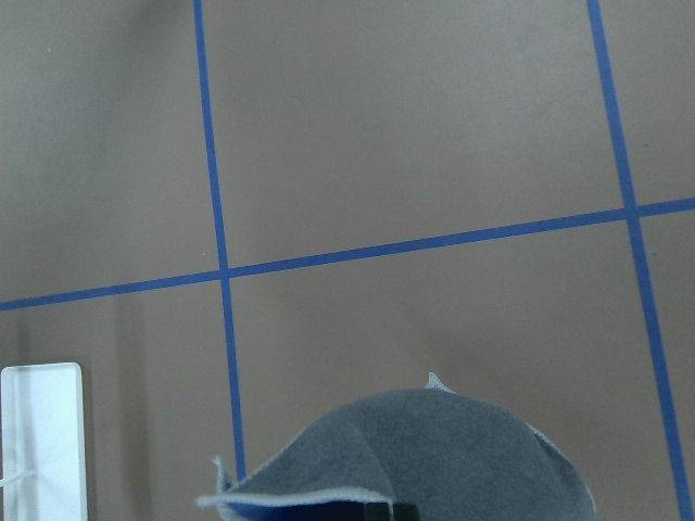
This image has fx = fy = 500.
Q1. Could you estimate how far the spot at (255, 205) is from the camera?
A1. 53.0 centimetres.

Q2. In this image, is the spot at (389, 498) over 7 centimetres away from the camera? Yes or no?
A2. Yes.

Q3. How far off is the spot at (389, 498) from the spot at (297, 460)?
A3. 3.8 centimetres.

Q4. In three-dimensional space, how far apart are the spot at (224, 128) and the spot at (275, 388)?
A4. 28.3 centimetres.

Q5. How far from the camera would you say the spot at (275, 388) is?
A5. 50.7 centimetres.

